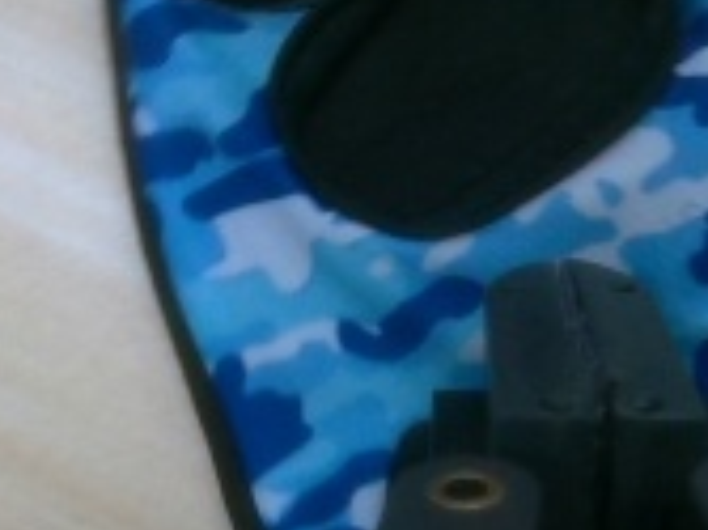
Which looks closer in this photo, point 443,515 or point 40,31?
point 443,515

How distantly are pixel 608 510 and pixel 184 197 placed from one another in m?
0.064

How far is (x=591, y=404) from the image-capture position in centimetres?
7.6

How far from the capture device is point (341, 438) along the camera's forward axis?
0.314 feet

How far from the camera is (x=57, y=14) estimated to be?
0.143m

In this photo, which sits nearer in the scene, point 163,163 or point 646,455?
point 646,455

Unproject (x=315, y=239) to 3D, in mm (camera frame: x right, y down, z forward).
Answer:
(-4, -3, 105)

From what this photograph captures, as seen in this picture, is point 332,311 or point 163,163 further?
point 163,163

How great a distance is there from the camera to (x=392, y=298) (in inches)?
4.03

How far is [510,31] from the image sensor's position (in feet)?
0.386

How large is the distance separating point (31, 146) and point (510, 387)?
0.086m

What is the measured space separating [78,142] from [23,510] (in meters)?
0.050

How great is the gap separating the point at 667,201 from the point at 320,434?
0.155 feet

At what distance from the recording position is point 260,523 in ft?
0.306

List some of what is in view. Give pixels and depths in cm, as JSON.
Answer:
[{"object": "blue fabric", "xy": [468, 192], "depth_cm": 10.7}]

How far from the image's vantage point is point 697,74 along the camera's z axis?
0.406ft

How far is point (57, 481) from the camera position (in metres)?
0.120

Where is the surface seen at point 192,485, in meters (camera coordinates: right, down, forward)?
(-0.018, 0.025, 0.109)
